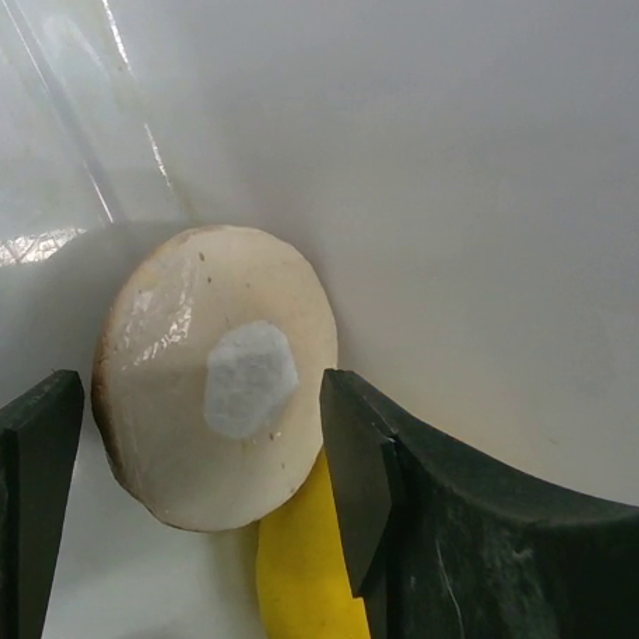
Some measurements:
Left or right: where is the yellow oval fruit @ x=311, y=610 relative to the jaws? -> Right, as far as I can tell.
